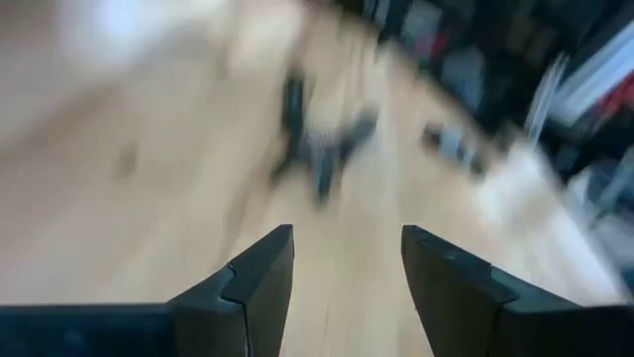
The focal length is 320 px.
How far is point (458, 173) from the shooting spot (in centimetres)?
33.5

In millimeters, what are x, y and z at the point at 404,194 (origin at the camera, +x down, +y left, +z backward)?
(11, -70, -265)

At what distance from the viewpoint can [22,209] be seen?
13.4cm

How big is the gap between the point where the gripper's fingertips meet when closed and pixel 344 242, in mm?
94

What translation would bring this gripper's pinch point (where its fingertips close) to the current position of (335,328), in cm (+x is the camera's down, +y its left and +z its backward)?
(5.4, 0.2, -5.0)

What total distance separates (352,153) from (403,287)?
119 mm

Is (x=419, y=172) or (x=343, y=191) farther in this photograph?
(x=419, y=172)

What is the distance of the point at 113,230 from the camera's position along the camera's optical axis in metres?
0.145

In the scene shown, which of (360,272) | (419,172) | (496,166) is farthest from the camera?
(496,166)

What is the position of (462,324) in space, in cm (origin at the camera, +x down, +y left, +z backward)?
(3.1, -3.1, -7.0)

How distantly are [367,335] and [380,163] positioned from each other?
0.503 feet

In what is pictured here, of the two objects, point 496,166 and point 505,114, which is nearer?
point 496,166

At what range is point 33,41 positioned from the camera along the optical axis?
201 mm

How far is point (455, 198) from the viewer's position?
11.63 inches

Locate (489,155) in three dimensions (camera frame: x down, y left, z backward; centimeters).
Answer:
(-3.4, -21.7, -40.7)

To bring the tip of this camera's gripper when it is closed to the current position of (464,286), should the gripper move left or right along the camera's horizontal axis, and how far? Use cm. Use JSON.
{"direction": "right", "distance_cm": 2.1}

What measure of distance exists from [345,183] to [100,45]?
0.202 meters

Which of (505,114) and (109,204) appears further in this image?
(505,114)

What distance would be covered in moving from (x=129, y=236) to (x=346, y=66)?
0.324 m

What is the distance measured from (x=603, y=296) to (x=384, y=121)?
0.262 m

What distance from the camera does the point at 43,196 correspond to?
14.1 cm

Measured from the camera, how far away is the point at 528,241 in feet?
0.989

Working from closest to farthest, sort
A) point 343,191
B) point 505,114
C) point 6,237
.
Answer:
point 6,237
point 343,191
point 505,114

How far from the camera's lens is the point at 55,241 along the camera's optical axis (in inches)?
5.20

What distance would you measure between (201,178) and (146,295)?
2.88 inches

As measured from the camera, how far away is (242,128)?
0.233m

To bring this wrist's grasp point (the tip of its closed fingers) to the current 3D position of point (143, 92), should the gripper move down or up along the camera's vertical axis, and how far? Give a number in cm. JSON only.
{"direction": "up", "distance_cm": 7.8}
